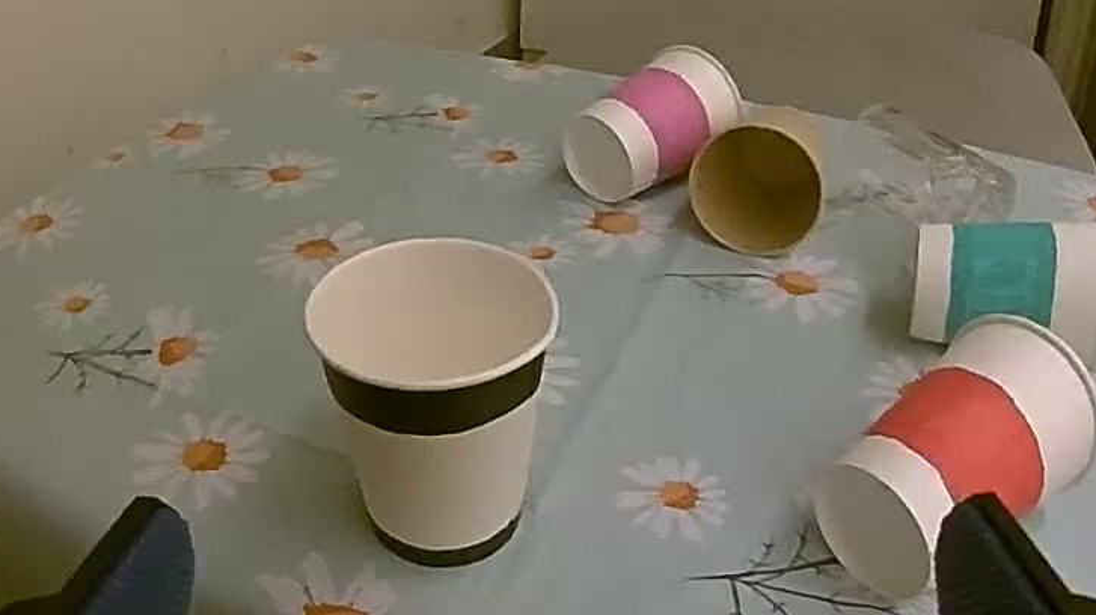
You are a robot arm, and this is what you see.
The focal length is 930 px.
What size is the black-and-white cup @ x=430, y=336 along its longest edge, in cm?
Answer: 10.5 centimetres
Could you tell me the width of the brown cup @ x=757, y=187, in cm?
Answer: 7.0 centimetres
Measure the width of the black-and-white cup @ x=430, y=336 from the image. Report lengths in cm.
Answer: 6.1 centimetres
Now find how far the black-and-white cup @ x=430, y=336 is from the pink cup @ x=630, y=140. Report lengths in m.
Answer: 0.253 metres
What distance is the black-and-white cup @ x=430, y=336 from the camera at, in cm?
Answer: 26.5 centimetres
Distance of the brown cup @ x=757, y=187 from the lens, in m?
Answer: 0.475 metres
